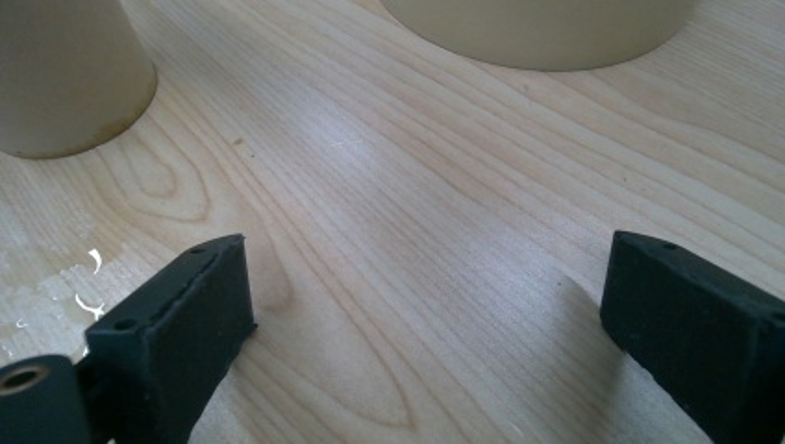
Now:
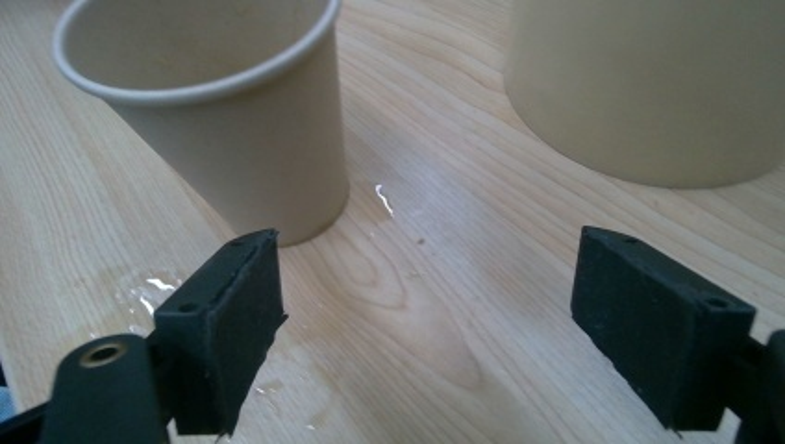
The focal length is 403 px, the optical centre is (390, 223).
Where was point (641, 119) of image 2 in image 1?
out of view
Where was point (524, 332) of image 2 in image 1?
[353, 238]
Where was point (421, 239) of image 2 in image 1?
[238, 139]
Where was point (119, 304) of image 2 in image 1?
out of view
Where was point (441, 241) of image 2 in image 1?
[264, 140]
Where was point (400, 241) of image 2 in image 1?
[212, 143]
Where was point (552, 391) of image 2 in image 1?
[379, 304]
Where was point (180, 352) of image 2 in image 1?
on the gripper
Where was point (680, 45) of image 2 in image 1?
out of view
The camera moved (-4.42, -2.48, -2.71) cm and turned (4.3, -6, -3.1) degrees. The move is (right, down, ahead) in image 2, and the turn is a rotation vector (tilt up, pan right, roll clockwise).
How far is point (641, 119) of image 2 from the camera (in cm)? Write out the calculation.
Same point in image 1: out of view, so can't triangulate
Estimated depth ≈ 14.2 cm
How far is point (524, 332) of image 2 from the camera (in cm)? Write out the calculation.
Same point in image 1: (353, 238)
Lens distortion: small
Without the rotation = (353, 238) rotated by (-4.3, 6, 3.1) degrees = (394, 267)
Parallax in x = 394 - 524 = -130 px
Pixels from centre = 394 - 390 = 4 px
Depth = (focal length × move right - pixels from centre × move ahead) / parallax = (403 × (-4.42) - 4 × (-2.71)) / (-130) = (-1781.26 - (-10.84)) / (-130) = -1770.42 / (-130) = 13.6 cm
